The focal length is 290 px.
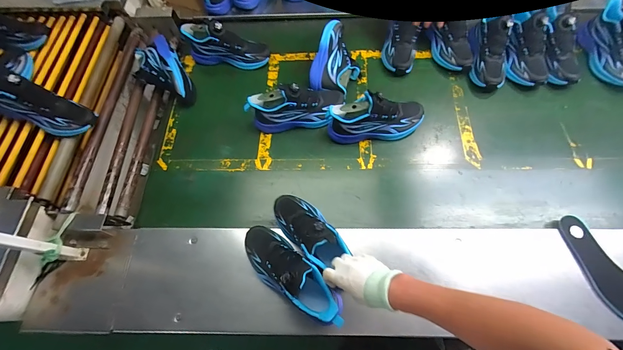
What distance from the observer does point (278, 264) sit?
60.2cm

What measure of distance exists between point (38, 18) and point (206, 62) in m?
0.662

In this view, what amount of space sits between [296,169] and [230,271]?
0.319 m

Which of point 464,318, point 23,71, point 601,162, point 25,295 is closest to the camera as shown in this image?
point 464,318

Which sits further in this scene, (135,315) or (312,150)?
(312,150)

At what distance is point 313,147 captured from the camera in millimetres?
890

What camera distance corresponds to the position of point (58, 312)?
66.5 centimetres

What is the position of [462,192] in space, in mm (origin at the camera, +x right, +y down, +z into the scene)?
(407, 48, 767)

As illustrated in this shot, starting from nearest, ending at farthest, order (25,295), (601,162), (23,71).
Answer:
(25,295)
(601,162)
(23,71)

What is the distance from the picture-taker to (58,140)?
0.830 m

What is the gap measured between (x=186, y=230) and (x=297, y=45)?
0.797m

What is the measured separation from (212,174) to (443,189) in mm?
652

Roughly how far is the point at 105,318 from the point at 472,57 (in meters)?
1.229

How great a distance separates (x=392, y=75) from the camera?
3.110 feet

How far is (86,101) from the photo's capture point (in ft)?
3.053

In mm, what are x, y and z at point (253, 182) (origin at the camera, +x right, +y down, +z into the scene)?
(-170, 21, 833)

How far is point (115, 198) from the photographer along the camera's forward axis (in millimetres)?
824

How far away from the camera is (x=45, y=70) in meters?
0.919

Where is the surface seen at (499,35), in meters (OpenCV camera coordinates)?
(0.560, -0.416, 0.850)

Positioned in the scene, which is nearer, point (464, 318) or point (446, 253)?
point (464, 318)

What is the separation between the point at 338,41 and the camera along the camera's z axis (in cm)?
92.3

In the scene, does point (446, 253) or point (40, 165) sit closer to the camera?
point (446, 253)

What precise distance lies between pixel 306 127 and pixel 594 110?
96.1cm
